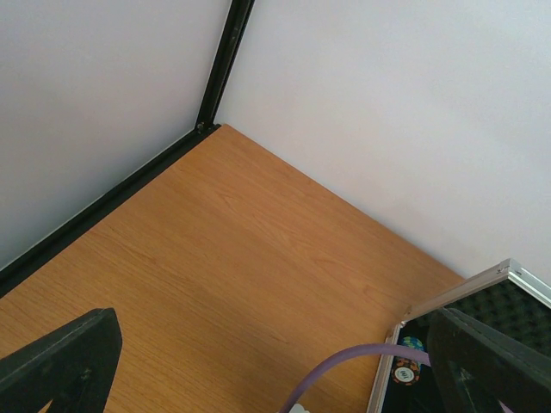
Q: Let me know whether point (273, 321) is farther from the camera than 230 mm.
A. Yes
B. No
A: A. Yes
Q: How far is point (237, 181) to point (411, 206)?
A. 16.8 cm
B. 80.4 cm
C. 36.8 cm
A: C. 36.8 cm
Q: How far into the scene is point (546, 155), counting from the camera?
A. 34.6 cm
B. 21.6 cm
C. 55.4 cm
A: C. 55.4 cm
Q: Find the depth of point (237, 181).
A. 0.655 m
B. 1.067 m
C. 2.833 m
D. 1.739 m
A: A. 0.655 m
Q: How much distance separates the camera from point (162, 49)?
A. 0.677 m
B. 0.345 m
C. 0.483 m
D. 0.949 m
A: C. 0.483 m
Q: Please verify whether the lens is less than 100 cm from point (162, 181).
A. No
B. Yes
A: B. Yes
